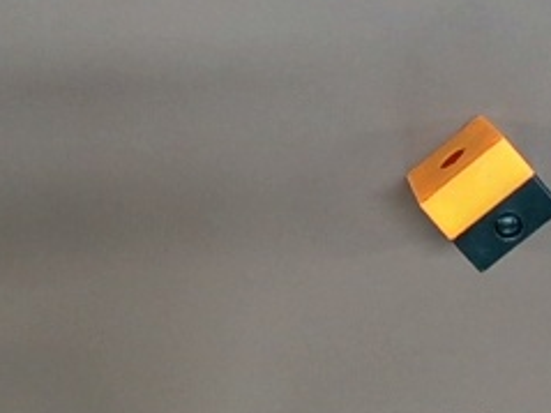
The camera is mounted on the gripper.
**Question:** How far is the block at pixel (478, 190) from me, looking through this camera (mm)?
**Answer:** 585

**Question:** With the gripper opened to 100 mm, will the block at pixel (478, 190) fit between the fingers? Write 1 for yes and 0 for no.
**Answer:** 1

